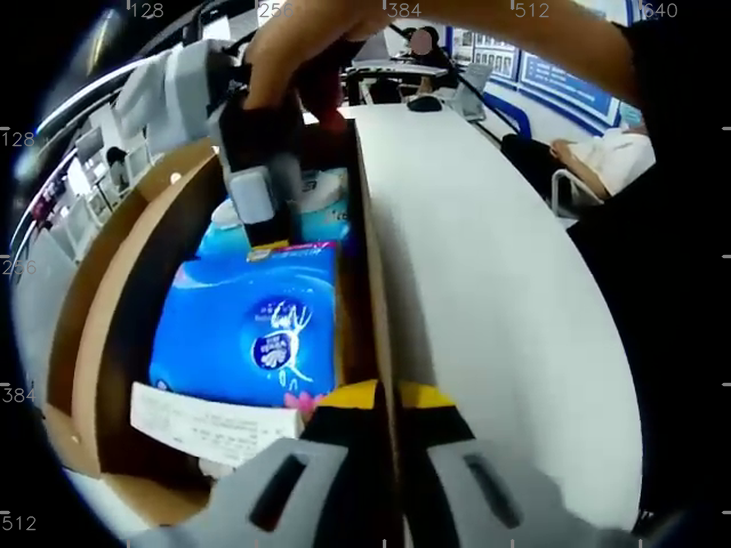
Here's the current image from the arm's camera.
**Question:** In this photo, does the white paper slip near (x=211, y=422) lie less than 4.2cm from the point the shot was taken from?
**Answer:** No

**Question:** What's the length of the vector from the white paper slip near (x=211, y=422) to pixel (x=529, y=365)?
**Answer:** The Euclidean distance from the white paper slip near (x=211, y=422) to pixel (x=529, y=365) measures 19.3cm.

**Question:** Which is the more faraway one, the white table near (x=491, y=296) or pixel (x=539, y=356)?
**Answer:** Ranking the white table near (x=491, y=296) and pixel (x=539, y=356) by depth, the farther comes out as the white table near (x=491, y=296).

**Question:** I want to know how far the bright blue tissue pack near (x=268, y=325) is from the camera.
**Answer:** From where the picture was taken, the bright blue tissue pack near (x=268, y=325) is about 10.1cm away.

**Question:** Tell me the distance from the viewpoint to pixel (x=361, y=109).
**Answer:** Along the camera's viewing axis, pixel (x=361, y=109) is 52.9cm out.

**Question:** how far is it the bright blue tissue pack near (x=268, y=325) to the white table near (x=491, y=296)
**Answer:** The distance of the bright blue tissue pack near (x=268, y=325) from the white table near (x=491, y=296) is about 16.1cm.

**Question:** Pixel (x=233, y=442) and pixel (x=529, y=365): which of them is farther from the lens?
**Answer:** Between pixel (x=233, y=442) and pixel (x=529, y=365), the one lying at greater depth is pixel (x=529, y=365).

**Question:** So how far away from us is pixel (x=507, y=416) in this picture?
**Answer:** Pixel (x=507, y=416) is at a depth of 12.4cm.

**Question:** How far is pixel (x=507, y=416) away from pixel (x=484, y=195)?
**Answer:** The estimated distance from pixel (x=484, y=195) to pixel (x=507, y=416) is 23.9cm.

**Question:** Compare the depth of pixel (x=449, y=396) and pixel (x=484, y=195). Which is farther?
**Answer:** Depth comparison of pixel (x=449, y=396) and pixel (x=484, y=195): the farther is pixel (x=484, y=195).

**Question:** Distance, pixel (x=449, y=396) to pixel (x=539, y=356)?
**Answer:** Straight-line distance, pixel (x=449, y=396) to pixel (x=539, y=356): 7.7cm.

